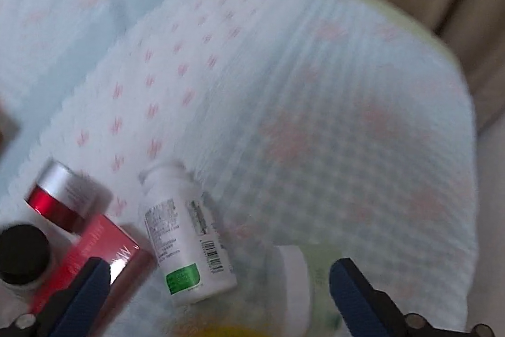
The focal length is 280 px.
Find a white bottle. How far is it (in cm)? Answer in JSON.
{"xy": [190, 254], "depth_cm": 19.8}
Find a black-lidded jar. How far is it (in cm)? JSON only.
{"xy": [22, 252], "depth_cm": 15.1}
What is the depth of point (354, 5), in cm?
40.8
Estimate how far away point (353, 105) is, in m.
0.31
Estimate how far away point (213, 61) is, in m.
0.32
